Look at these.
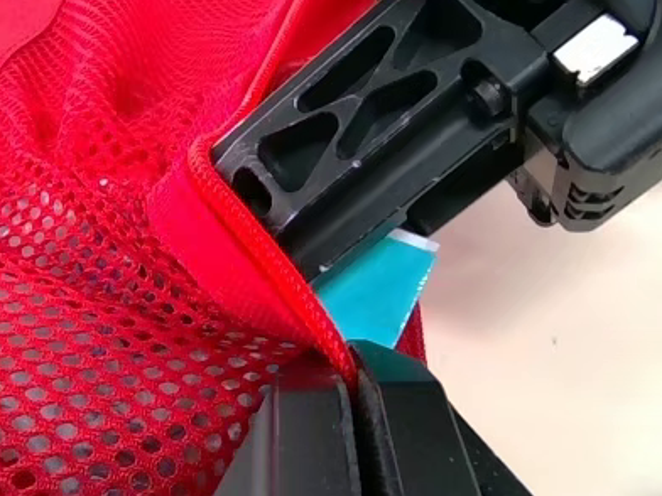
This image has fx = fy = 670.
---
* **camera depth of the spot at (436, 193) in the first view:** 103 millimetres
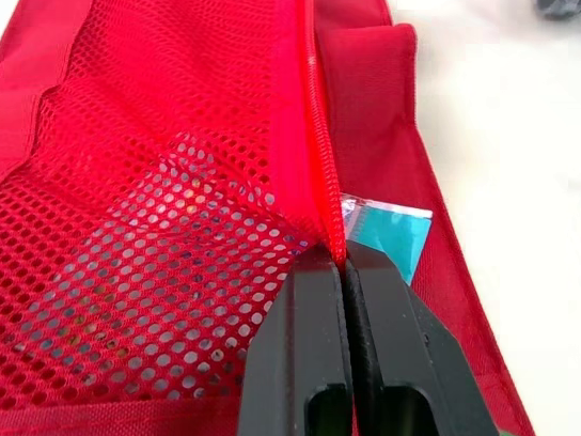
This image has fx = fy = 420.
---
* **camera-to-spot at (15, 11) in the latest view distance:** 184 millimetres
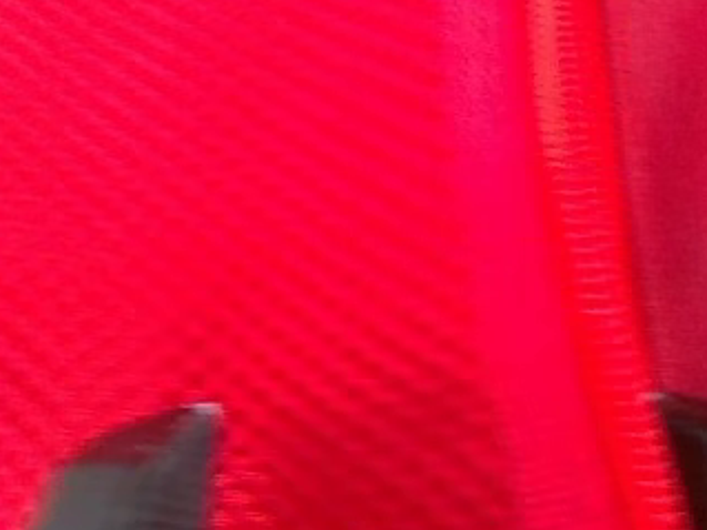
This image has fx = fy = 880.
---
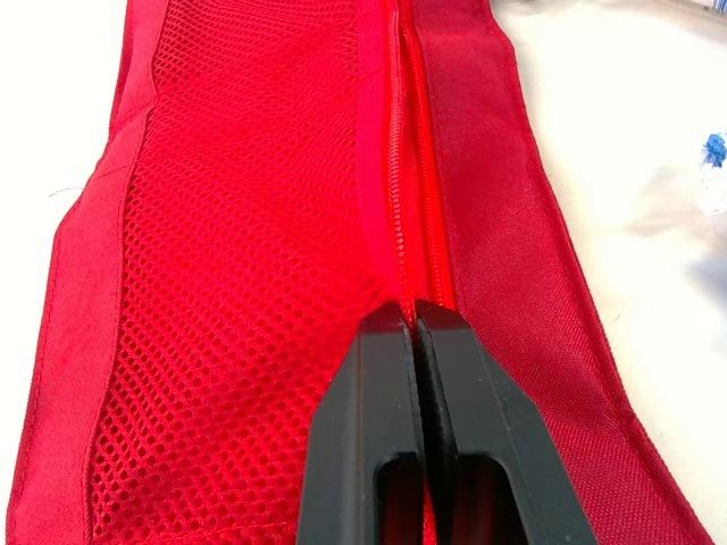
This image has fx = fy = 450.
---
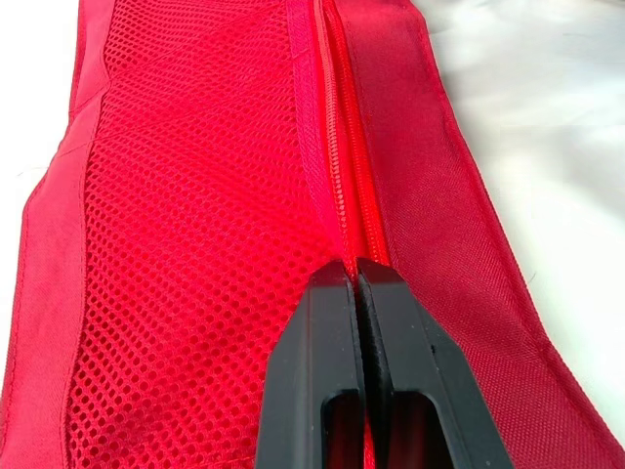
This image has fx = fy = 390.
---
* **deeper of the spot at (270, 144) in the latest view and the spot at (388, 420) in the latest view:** the spot at (270, 144) in the latest view
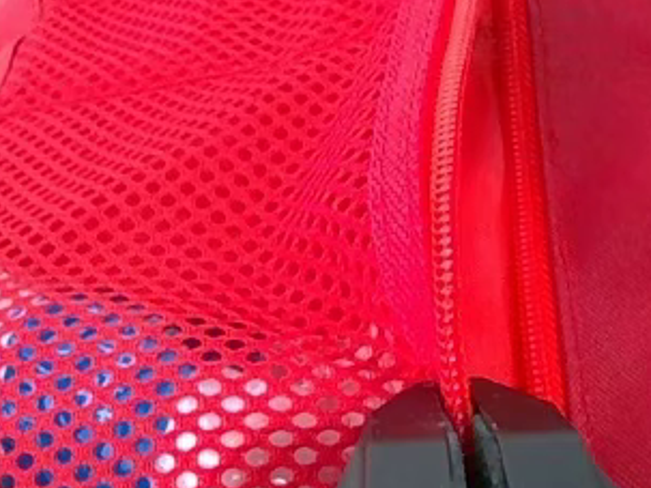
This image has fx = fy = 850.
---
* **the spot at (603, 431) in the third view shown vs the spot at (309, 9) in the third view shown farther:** the spot at (309, 9) in the third view shown
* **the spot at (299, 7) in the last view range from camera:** 171 millimetres
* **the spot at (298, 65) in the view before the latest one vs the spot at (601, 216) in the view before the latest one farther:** the spot at (298, 65) in the view before the latest one
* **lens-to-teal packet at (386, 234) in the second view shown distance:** 125 millimetres
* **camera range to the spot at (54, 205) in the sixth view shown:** 151 millimetres
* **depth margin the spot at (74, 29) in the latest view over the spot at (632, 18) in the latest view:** 38 millimetres
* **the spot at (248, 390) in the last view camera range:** 111 millimetres
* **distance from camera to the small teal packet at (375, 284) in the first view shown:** 103 millimetres
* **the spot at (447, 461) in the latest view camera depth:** 72 millimetres
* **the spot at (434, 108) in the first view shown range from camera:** 96 millimetres
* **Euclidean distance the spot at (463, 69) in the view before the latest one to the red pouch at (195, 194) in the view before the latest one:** 112 millimetres
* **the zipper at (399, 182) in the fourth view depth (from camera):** 114 millimetres
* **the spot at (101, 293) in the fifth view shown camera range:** 128 millimetres
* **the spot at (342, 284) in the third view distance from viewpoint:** 106 millimetres
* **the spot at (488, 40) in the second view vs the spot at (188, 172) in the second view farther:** the spot at (488, 40) in the second view
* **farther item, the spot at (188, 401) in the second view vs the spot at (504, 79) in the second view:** the spot at (504, 79) in the second view
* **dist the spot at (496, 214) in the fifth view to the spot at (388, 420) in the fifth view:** 85 millimetres
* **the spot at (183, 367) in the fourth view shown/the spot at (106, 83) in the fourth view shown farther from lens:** the spot at (106, 83) in the fourth view shown
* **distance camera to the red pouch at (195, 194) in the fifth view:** 129 millimetres
